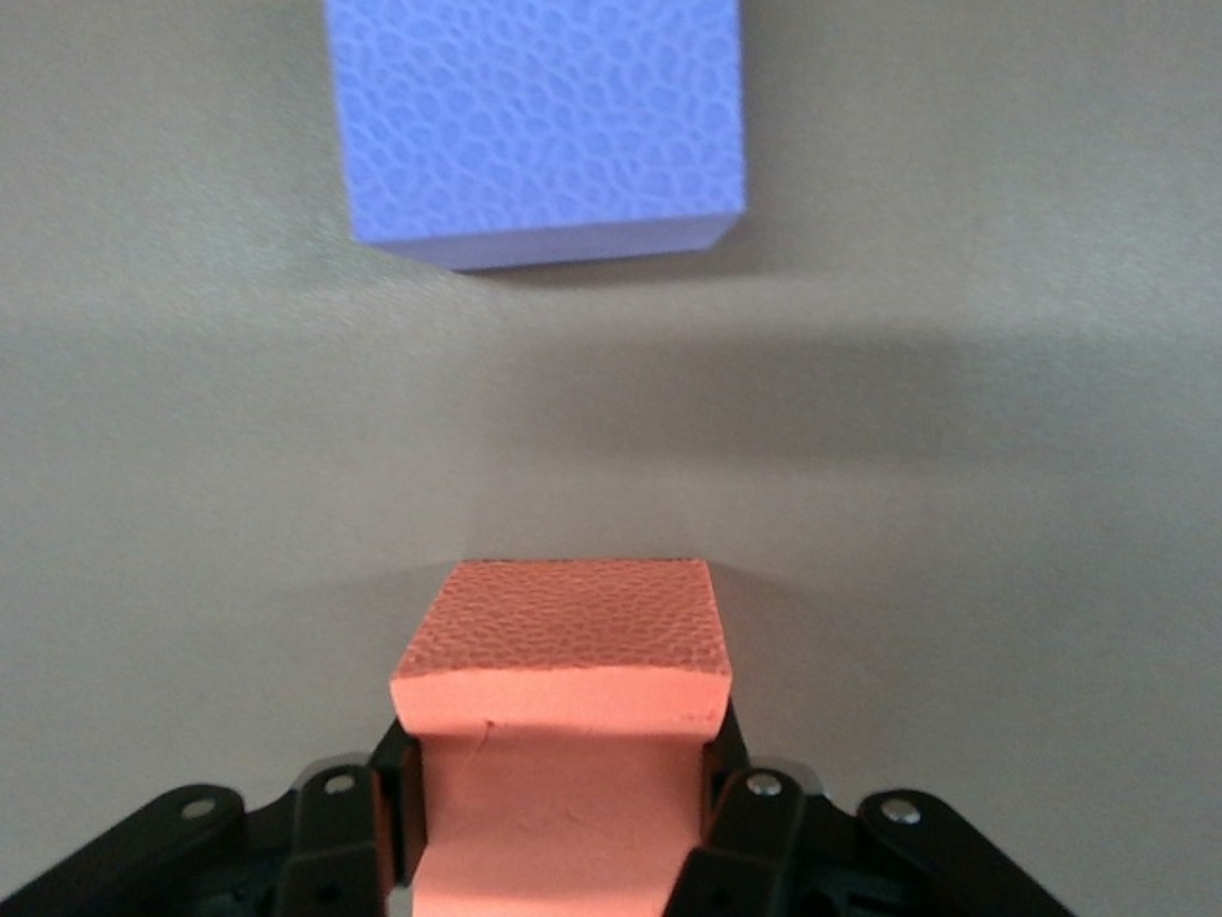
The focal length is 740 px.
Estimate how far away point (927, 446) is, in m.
0.175
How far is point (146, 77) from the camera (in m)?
0.162
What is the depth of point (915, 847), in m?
0.100
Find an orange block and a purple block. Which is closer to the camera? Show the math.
Orange block: at (562, 686), depth ≈ 12.7 cm
Purple block: at (520, 132), depth ≈ 10.6 cm
Comparison: 10.6 < 12.7
Closer to the camera: purple block
